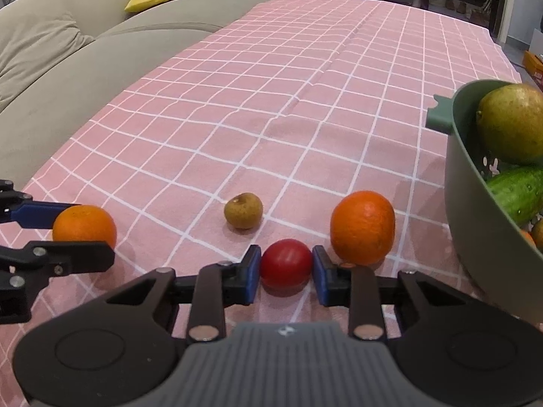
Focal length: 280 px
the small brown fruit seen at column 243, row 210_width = 2.8cm
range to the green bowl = 12.8cm
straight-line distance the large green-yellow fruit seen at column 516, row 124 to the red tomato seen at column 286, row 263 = 17.6cm
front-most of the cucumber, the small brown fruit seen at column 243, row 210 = The cucumber
